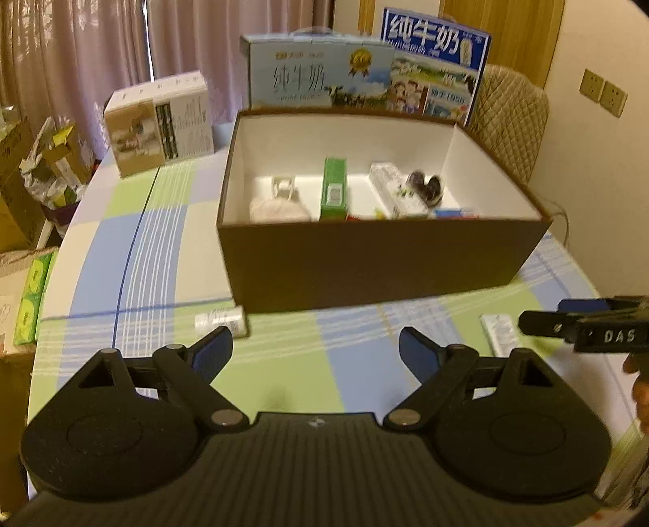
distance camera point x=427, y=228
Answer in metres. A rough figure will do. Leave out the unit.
0.24
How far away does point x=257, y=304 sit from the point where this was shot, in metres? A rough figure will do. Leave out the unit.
0.29
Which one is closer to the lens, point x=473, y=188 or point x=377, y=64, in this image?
point x=473, y=188
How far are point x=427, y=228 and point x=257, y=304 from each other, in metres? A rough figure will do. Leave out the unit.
0.17
